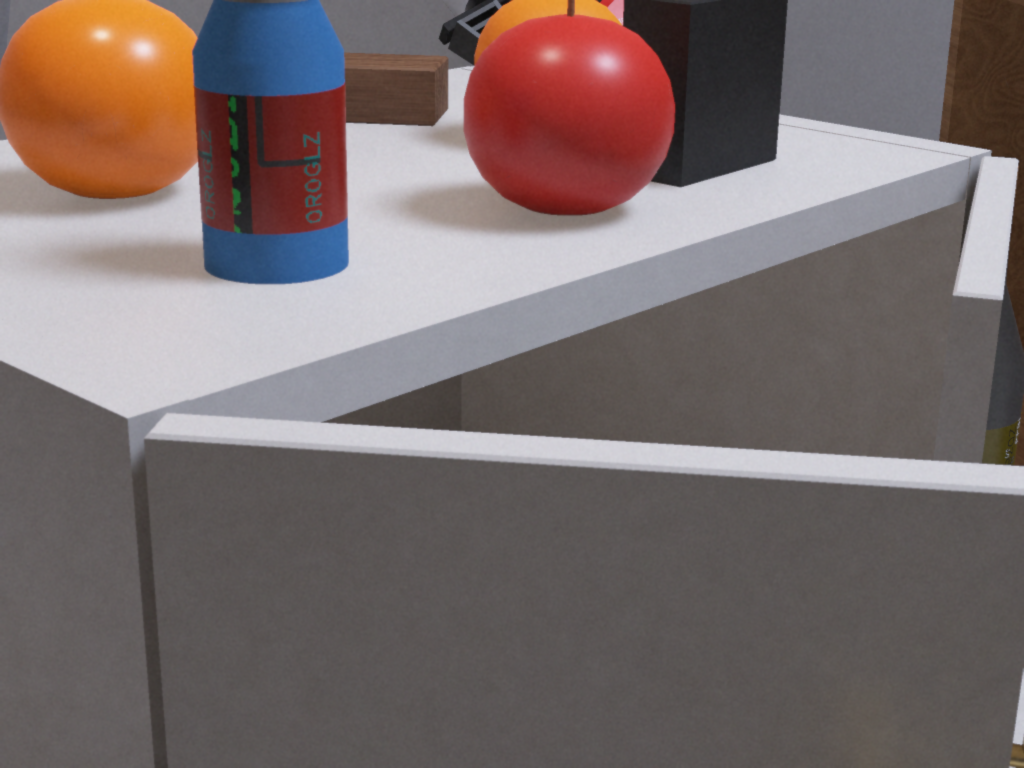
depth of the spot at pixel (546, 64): 19.8 inches
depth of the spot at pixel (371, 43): 194.7 inches
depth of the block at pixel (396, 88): 26.5 inches
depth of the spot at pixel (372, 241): 19.9 inches
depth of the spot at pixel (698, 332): 29.6 inches
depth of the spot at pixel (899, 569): 13.5 inches
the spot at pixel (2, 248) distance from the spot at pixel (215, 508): 6.9 inches
